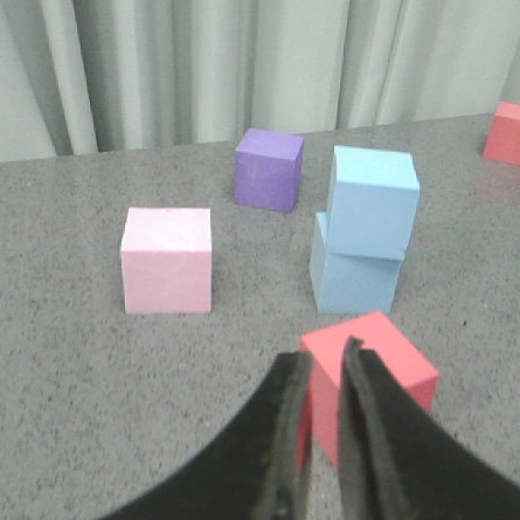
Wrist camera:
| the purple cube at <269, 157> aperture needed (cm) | 6.4 |
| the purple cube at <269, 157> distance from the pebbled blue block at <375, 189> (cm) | 18.8 |
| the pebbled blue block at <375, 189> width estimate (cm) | 6.1 |
